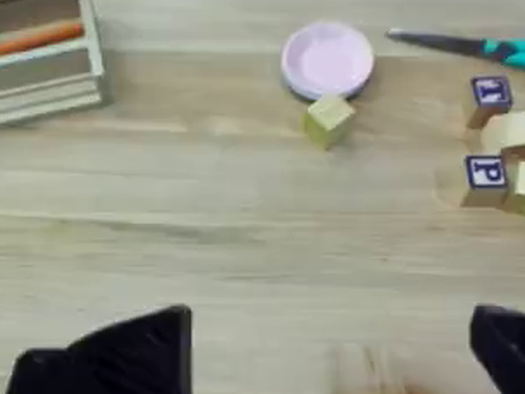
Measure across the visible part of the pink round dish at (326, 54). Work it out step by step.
True size ≈ 7.9 cm
Opposite edges: (283, 61), (372, 61)
Size in pixels = 372 - 283 = 89 px
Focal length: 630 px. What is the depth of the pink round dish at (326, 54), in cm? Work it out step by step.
Distance = focal length · true size / size in pixels = 630 · 7.9 / 89 = 55.9 cm
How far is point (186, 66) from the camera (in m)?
0.588
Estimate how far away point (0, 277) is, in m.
0.511
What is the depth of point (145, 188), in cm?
53.7
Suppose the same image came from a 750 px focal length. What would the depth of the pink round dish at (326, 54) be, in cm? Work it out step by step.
Distance = focal length · true size / size in pixels = 750 · 7.9 / 89 = 66.6 cm
